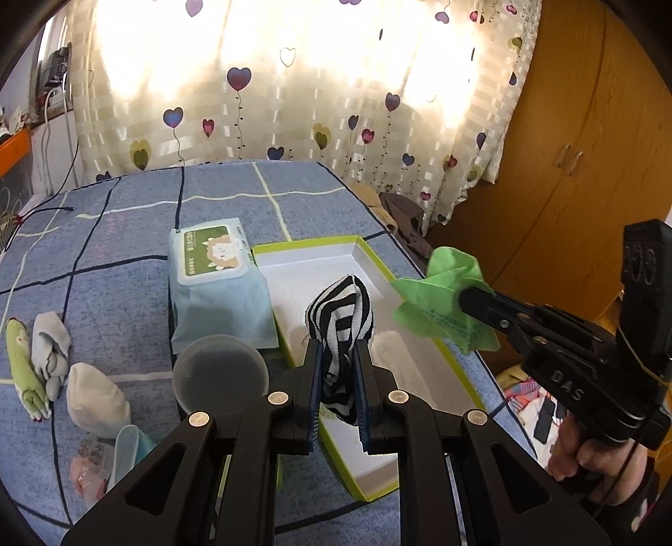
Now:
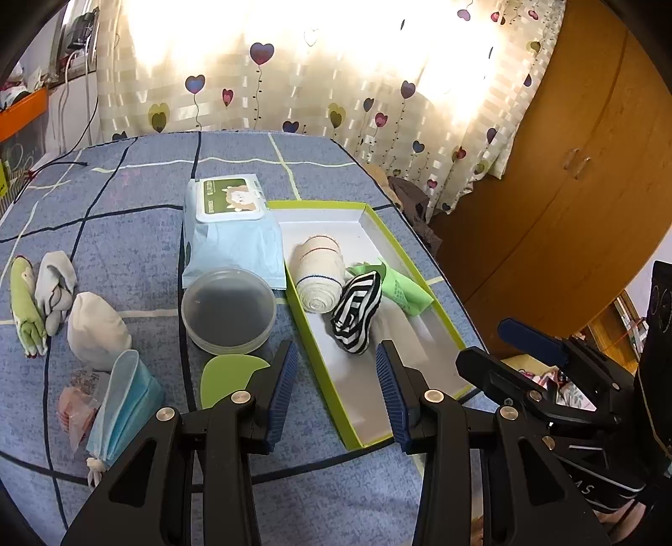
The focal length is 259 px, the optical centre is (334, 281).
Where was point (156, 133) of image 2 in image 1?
[139, 172]
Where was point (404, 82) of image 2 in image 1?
[388, 94]
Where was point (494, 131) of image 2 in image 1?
[483, 136]
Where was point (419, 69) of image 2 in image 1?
[402, 79]
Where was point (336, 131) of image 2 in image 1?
[322, 153]
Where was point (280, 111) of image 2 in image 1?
[264, 137]
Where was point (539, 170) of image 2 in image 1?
[532, 171]
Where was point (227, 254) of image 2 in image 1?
[214, 317]
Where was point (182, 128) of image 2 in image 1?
[165, 164]
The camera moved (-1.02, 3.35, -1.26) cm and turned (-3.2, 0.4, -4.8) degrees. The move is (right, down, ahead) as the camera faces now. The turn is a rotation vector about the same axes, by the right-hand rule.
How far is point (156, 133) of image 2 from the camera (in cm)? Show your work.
Same point in image 1: (139, 172)
Lens distortion: too large to triangulate
Depth by eye ≈ 42.1 cm
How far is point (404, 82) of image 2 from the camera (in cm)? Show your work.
Same point in image 1: (388, 94)
Lens distortion: too large to triangulate
Depth by eye ≈ 61.2 cm
